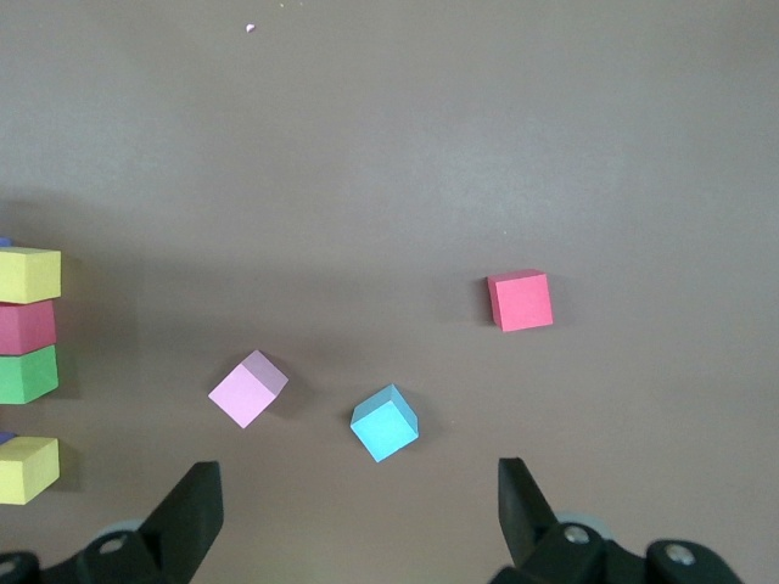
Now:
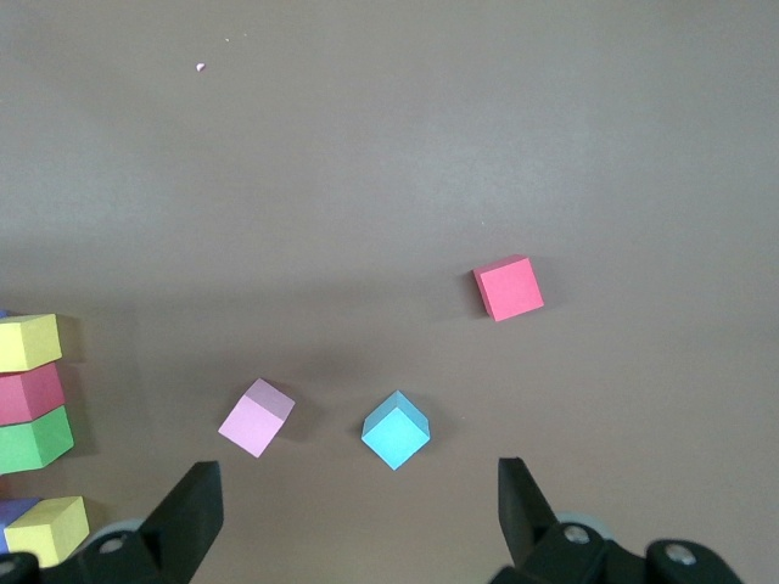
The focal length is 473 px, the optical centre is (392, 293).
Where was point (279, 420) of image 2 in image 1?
[271, 394]
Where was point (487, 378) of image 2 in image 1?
[483, 387]
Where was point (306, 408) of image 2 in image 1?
[298, 387]
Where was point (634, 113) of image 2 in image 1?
[672, 149]
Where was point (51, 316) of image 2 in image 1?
[57, 254]
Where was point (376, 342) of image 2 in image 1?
[379, 333]
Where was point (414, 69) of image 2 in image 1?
[463, 68]
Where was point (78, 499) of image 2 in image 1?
[53, 441]
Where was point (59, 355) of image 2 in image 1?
[58, 294]
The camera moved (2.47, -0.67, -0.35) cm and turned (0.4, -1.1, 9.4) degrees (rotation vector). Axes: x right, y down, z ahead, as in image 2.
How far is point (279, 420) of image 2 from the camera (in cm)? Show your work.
In image 1: (271, 394)
Lens distortion: small
Corrected for the turn = (271, 394) rotated by (-0.4, 1.1, -9.4) degrees = (299, 415)
Parallax in x = 299 − 279 = 20 px
Pixels from centre = 299 − 392 = -93 px
Depth = (focal length × move right − pixels from centre × move ahead) ÷ parallax = (473 × 2.47 − (-93) × (-0.35)) ÷ 20 = (1168.31 − 32.55) ÷ 20 = 1135.76 ÷ 20 = 56.8 cm
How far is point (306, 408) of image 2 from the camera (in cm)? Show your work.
In image 1: (298, 387)
Lens distortion: small
Corrected for the turn = (298, 387) rotated by (-0.4, 1.1, -9.4) degrees = (324, 403)
Parallax in x = 324 − 306 = 18 px
Pixels from centre = 324 − 392 = -68 px
Depth = (focal length × move right − pixels from centre × move ahead) ÷ parallax = (473 × 2.47 − (-68) × (-0.35)) ÷ 18 = (1168.31 − 23.8) ÷ 18 = 1144.51 ÷ 18 = 63.6 cm
